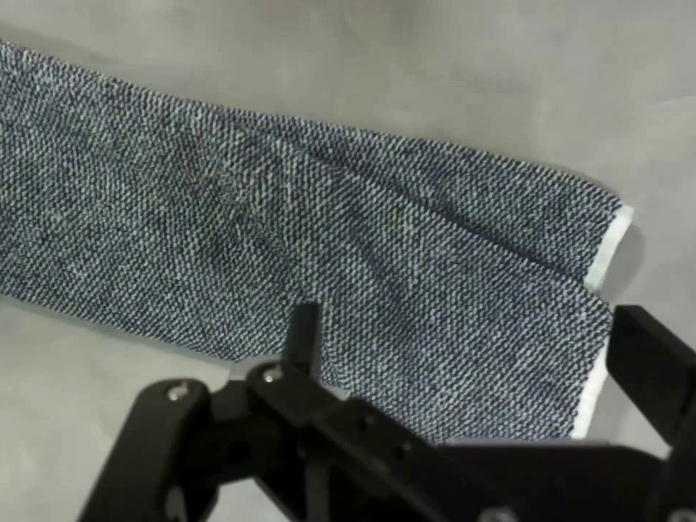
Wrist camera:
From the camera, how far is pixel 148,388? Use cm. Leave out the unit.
11
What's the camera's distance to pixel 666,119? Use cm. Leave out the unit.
28
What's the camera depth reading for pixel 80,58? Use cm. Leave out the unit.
31
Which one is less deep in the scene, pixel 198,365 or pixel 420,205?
pixel 420,205
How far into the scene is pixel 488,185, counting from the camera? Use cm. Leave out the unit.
28
